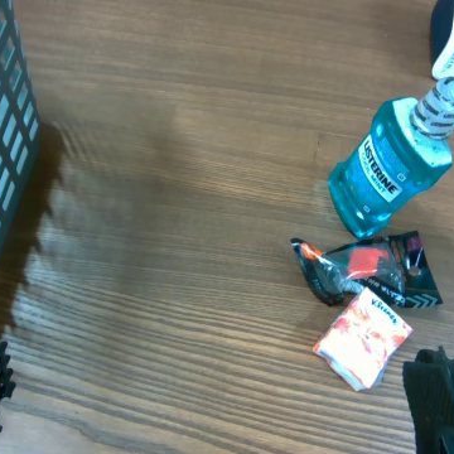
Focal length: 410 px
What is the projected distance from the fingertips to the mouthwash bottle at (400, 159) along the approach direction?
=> 23.7 centimeters
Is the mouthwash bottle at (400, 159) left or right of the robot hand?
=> right
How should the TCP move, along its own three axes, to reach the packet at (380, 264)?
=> right by 16.2 centimeters, then down by 12.5 centimeters, then forward by 25.8 centimeters
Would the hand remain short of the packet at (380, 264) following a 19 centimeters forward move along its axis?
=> yes
